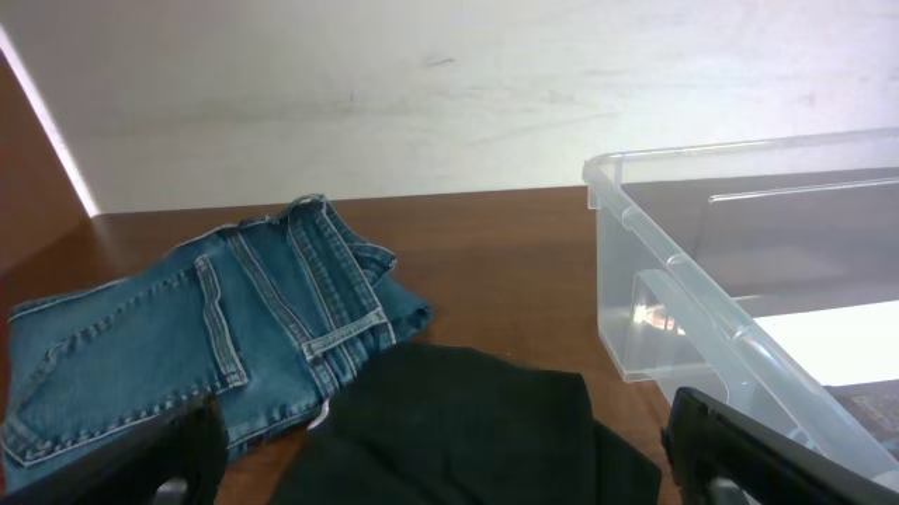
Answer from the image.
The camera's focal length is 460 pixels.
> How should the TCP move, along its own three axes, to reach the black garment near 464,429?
Right 8 millimeters, then down 125 millimeters, then forward 111 millimeters
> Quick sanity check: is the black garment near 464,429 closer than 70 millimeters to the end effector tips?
No
